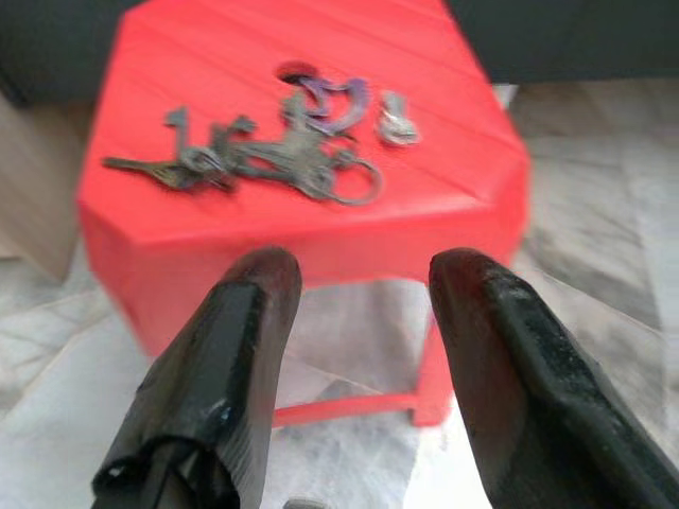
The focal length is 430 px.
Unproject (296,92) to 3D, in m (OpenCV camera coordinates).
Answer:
(-0.025, -0.095, 0.256)

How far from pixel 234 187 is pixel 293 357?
1.498 ft

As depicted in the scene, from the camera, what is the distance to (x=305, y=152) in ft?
0.717

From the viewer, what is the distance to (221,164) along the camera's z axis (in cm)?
22.0

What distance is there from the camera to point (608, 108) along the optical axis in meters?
0.925

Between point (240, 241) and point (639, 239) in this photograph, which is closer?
point (240, 241)

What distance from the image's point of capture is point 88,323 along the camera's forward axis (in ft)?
2.167

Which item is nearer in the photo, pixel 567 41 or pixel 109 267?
pixel 109 267

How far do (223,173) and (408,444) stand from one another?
1.575 ft

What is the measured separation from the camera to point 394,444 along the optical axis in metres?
0.564

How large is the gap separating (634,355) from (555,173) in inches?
14.68

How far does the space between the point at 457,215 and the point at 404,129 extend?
0.060 m

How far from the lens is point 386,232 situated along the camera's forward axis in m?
0.213

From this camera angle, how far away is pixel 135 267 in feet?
0.689

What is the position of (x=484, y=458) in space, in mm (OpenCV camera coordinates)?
(24, 35, 71)

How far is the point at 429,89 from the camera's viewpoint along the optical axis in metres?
0.266

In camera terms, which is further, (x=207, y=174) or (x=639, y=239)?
(x=639, y=239)

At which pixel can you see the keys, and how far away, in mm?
[265, 154], 221 mm
